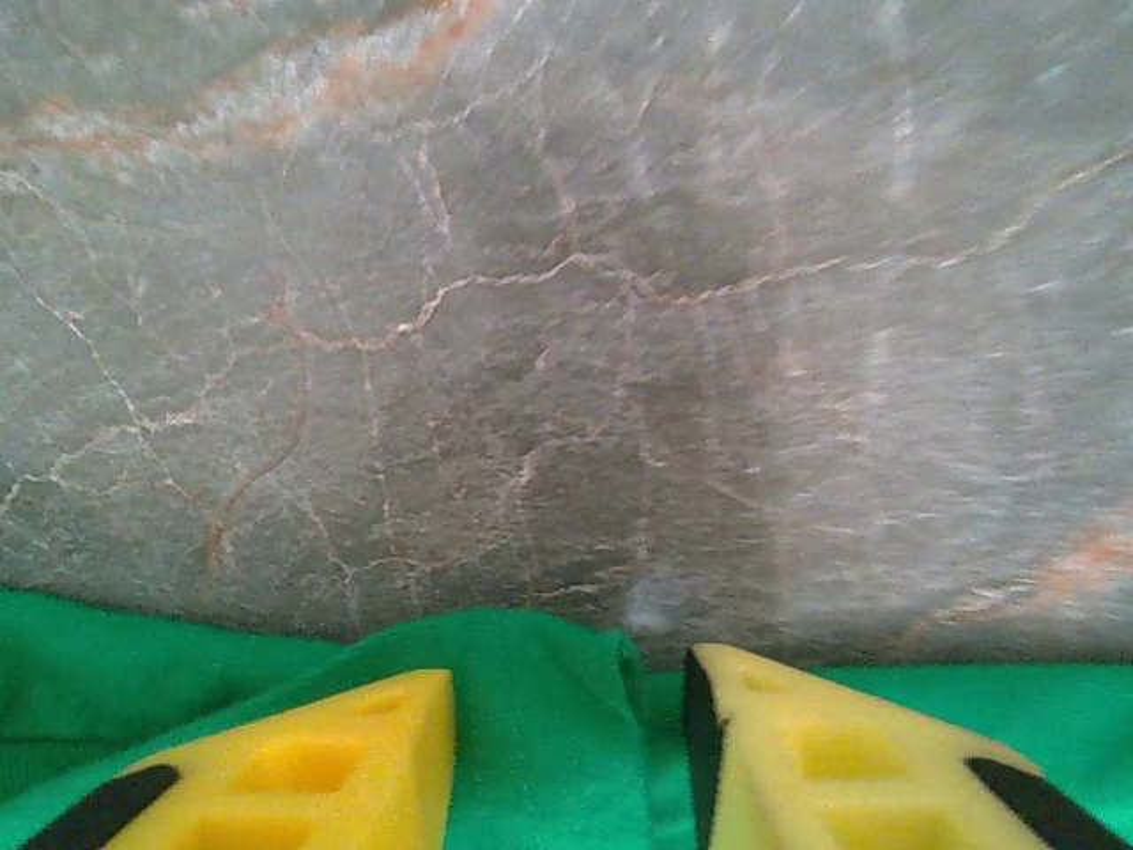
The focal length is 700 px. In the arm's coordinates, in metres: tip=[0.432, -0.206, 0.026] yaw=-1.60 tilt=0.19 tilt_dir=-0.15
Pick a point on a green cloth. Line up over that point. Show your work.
Green cloth: pixel (572, 751)
Where the gripper would land: (566, 684)
Offset right in the picture ≈ 0.001 m
Offset up in the picture ≈ -0.004 m
Picture right, in the arm's axes = (cos(yaw), sin(yaw)) = (cos(-1.60), sin(-1.60)) = (-0.029, -1.000)
Picture up, in the arm's axes = (-sin(yaw), cos(yaw)) = (1.000, -0.029)
Move = offset right * picture right + offset up * picture up = 0.001 * (-0.029, -1.000) + (-0.004) * (1.000, -0.029) = (-0.004, -0.001) m
Target = tip + move = (0.432, -0.206) + (-0.004, -0.001) = (0.428, -0.207) m
Length of the move = sqrt((-0.004)^2 + (-0.001)^2) = 0.004 m
Lined up before the move (within 0.02 m)? 0.004 < 0.02, so yes
